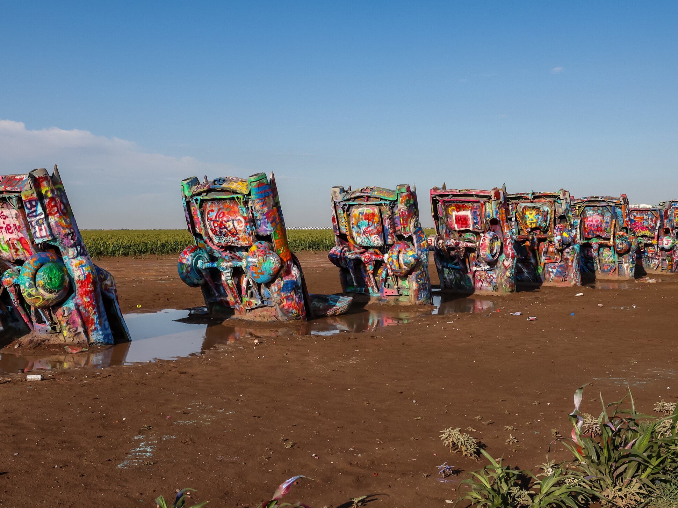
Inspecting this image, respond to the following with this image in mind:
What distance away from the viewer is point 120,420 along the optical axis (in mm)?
5848

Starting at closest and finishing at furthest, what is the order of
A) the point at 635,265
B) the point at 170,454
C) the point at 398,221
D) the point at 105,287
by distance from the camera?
the point at 170,454, the point at 105,287, the point at 398,221, the point at 635,265

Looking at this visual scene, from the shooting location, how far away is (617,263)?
22.9 m

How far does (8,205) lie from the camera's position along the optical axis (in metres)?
9.07

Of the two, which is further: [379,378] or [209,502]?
[379,378]

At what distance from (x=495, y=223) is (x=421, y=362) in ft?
29.4

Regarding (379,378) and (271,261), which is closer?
(379,378)

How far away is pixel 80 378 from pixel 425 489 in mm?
4324

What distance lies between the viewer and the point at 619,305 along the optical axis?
14.9m

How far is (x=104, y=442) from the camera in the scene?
525cm

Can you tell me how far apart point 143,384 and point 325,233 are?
54.2m

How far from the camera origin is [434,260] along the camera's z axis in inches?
728

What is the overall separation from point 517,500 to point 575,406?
1.30 m

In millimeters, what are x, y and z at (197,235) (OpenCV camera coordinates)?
(-2438, -323, 12223)

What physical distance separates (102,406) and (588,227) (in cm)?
1868

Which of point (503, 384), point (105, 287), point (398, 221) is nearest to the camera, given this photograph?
point (503, 384)

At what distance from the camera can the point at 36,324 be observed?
942cm

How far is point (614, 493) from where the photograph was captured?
172 inches

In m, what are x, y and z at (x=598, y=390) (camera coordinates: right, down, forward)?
(2.42, 1.29, 7.26)

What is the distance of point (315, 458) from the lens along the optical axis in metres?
5.08

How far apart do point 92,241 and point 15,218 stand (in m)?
30.6

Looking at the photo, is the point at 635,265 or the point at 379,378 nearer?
the point at 379,378

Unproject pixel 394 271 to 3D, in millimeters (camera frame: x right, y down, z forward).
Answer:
(1030, 343, 14516)
